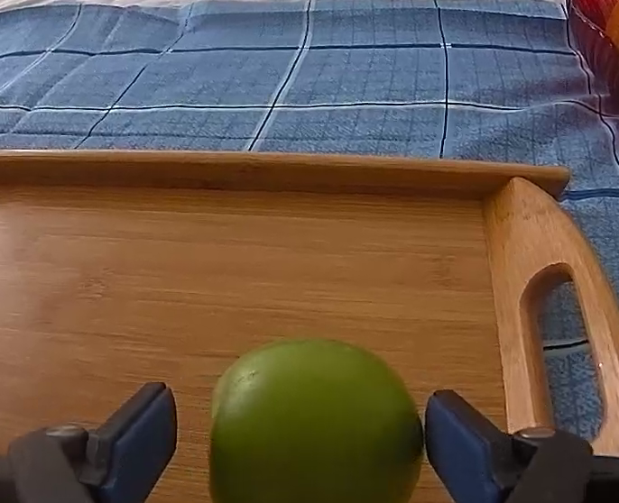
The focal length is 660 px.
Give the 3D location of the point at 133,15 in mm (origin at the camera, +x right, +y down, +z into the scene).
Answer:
(-157, -211, 565)

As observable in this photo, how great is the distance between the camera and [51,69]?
1.600ft

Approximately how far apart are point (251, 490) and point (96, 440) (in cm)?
4.5

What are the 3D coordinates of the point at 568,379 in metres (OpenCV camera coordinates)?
(0.091, 0.045, 0.223)

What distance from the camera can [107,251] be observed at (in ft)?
0.98

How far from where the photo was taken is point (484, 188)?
0.32m

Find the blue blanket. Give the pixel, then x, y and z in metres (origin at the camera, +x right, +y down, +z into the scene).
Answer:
(222, 76), at (-0.061, -0.123, 0.461)

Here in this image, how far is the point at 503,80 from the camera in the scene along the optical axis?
437mm

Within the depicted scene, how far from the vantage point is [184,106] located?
426 mm

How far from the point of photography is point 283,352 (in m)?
0.14

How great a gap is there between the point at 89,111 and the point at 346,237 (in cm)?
22.9

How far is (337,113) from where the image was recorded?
0.41 metres

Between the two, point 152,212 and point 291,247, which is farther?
point 152,212

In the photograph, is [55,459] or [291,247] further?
[291,247]

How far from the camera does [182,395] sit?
0.23m

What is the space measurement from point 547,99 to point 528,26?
0.422ft

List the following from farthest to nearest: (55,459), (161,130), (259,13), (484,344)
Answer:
1. (259,13)
2. (161,130)
3. (484,344)
4. (55,459)

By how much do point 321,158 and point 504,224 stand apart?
93 millimetres
